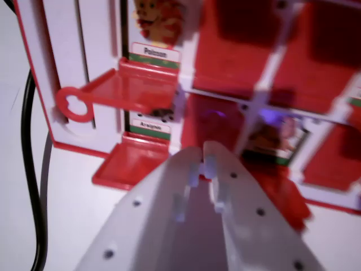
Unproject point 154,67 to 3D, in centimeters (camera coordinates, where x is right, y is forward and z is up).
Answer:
(-1.1, 8.3, 2.6)

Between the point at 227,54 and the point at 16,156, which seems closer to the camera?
the point at 227,54

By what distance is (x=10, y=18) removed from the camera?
14.5cm

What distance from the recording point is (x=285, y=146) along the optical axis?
0.103 m

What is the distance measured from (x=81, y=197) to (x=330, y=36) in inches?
5.70

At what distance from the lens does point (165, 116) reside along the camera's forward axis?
103 mm

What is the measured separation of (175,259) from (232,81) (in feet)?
0.343

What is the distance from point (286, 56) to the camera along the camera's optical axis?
72mm

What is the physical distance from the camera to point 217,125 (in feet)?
0.308

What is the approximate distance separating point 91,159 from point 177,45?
88 mm

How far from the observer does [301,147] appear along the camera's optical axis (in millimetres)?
95

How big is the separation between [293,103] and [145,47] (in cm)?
6.7

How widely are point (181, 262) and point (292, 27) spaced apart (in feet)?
0.418

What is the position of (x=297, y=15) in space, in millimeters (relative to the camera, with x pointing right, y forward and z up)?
(39, 65, 38)

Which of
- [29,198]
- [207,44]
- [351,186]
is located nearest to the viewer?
[207,44]

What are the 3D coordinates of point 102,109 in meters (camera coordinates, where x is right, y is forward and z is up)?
(-0.039, 0.097, 0.009)

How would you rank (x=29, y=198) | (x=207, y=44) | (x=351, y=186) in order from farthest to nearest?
(x=29, y=198) → (x=351, y=186) → (x=207, y=44)

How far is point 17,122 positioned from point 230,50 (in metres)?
0.141

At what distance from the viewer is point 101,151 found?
0.376 ft

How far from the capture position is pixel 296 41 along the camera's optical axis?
0.069 meters

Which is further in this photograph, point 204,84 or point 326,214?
point 326,214

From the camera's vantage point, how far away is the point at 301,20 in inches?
2.58

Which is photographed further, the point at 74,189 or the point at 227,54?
the point at 74,189
